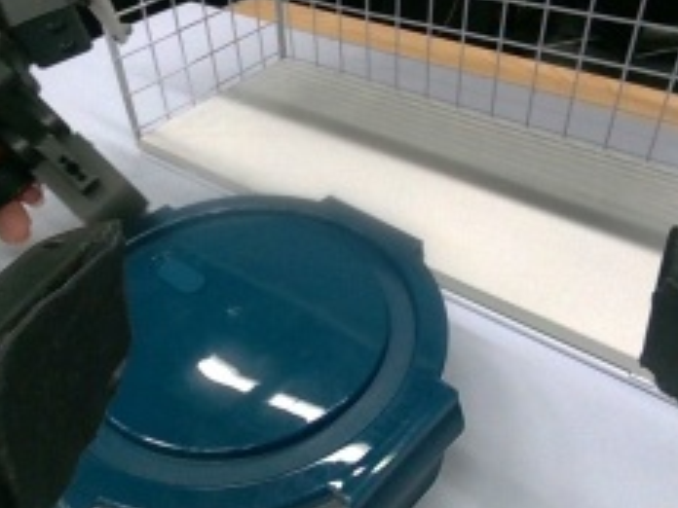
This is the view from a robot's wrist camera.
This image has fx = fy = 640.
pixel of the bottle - Not in the image
distance from the spot at pixel (343,267) to the dark blue clip-on lid located at (246,328) - 0.04 m
